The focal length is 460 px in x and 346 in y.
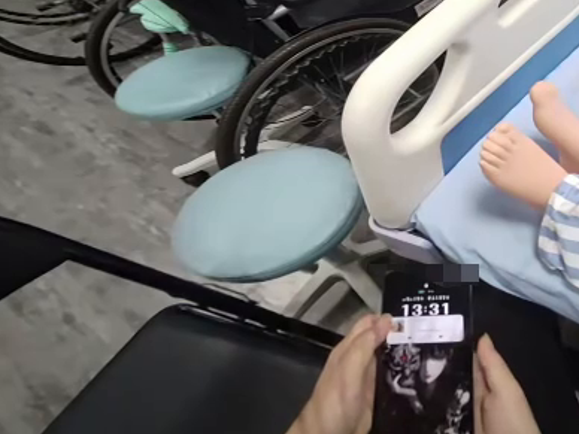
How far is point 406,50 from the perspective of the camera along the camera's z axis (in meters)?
0.412

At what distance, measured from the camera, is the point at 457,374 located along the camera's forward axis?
0.423 meters

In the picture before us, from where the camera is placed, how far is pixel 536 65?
0.557m

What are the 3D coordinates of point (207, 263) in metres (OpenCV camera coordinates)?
(-0.098, 0.075, 0.812)

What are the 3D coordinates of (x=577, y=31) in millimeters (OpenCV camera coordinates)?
(417, -358, 586)

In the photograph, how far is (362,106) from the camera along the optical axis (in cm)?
43.7

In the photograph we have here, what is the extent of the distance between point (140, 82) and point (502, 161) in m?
0.977

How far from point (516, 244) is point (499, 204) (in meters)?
0.064

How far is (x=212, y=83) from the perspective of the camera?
1095 millimetres

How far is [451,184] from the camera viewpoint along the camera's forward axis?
57.9 centimetres

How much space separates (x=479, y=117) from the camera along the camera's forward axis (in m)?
0.549

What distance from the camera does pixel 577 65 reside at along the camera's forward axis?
0.593 metres

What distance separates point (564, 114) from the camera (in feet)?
1.435

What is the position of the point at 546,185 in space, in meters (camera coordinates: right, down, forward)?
(0.244, -0.024, 0.443)
